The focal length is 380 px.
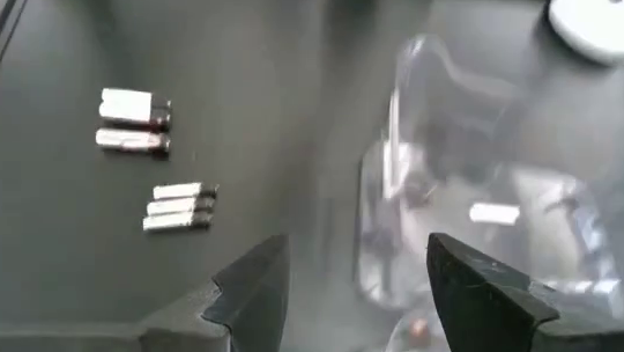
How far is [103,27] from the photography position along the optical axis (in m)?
0.357

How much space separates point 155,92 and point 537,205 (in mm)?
364

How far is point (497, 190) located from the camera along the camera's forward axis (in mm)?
342

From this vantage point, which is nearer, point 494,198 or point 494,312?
point 494,312

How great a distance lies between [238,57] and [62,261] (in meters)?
0.229

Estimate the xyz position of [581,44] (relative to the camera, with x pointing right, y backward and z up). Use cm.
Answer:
(34.2, -46.3, 16.6)

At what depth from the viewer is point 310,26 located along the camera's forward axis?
0.408m

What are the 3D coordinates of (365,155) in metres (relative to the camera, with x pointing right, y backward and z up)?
(0.049, -0.335, 0.018)

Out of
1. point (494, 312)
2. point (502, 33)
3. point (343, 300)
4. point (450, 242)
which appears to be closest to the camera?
point (494, 312)

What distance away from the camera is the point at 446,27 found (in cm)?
44.9

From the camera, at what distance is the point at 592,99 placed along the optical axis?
433mm

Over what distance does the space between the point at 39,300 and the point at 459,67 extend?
43.4 cm

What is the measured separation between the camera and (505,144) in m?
0.373

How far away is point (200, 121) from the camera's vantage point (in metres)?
0.324

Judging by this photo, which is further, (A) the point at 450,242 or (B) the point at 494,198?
(B) the point at 494,198

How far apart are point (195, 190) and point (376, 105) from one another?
0.189 metres

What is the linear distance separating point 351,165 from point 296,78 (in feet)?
0.349

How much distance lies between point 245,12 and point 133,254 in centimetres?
27.3

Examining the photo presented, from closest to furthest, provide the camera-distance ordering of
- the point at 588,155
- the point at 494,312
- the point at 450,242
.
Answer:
the point at 494,312
the point at 450,242
the point at 588,155

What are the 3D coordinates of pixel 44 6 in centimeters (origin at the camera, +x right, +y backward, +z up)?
(-25.1, -35.8, 15.9)

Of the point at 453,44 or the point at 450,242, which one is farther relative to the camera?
the point at 453,44

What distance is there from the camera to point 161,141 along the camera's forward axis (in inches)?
11.86

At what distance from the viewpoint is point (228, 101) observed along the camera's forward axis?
13.36 inches
